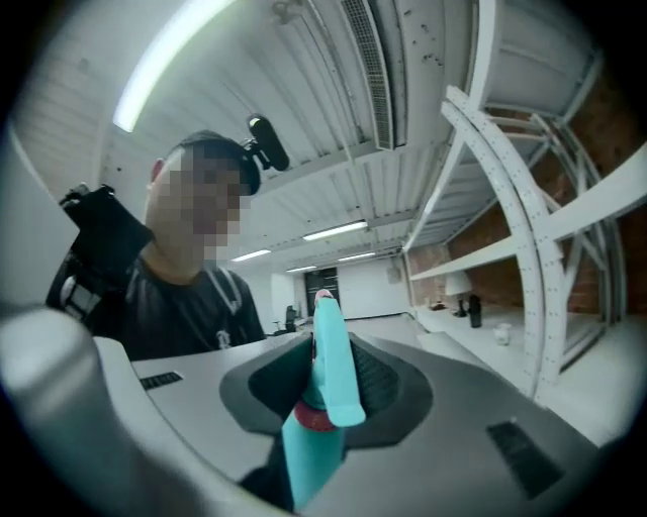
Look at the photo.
[INFO] camera depth of pixel (276, 223): 3.11 meters
[INFO] farther one between pixel (406, 314) and pixel (255, 262): pixel (406, 314)
[INFO] camera distance pixel (337, 263) minus pixel (362, 217): 2.75 meters
[INFO] pixel (392, 304) distance from viewpoint: 5.92 meters
[INFO] true distance pixel (255, 262) to pixel (362, 217): 3.74 meters
[INFO] pixel (298, 123) range from camera: 1.17 meters
